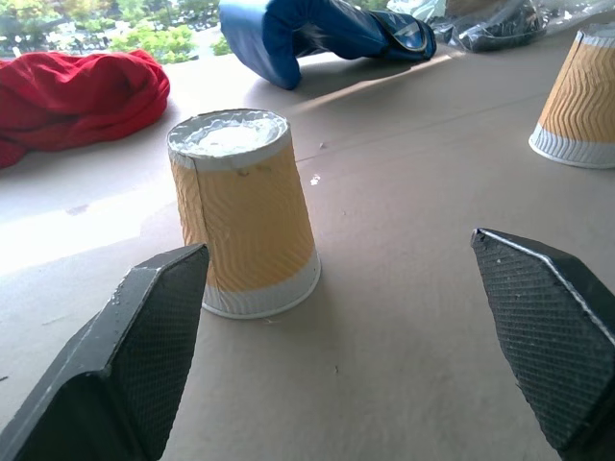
Say the depth of the spot at (133, 248). -> About 0.232 metres from the camera.
How far into the scene is the spot at (277, 262), counting from the camera? -> Approximately 0.172 metres.
Which has the larger depth value, the spot at (10, 303) or the spot at (539, 248)? -> The spot at (10, 303).
How far is the spot at (43, 56) from where the picture was taken? -> It's 0.364 metres away.
For this image, determine the depth of the spot at (171, 329). -> Somewhere near 0.076 metres.
Is the spot at (72, 277) less than 0.4 metres out from the lens? -> yes
